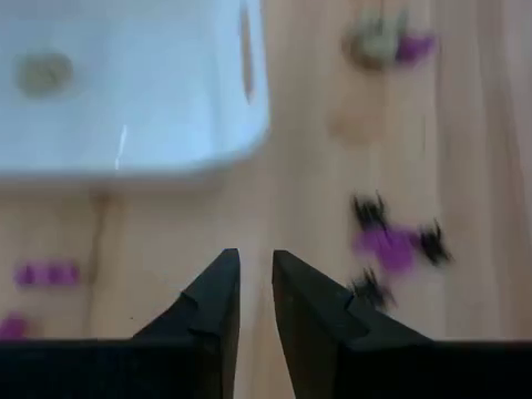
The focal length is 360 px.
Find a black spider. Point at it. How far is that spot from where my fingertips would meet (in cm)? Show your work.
Where the fingertips would meet: pixel (258, 265), depth ≈ 11.0 cm
Black spider: pixel (370, 212), depth ≈ 24.9 cm
Ahead = object depth − fingertip depth = 24.9 − 11.0 = 13.9 cm
Right of the fingertips ≈ 9.1 cm
Down from the fingertips ≈ -1.3 cm
Straight-line distance = √(ahead² + right² + down²) = √(13.9² + 9.1² + (-1.3)²) = 16.7 cm
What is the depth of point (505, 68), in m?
0.304
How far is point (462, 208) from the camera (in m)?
0.265
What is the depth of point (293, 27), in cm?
27.8
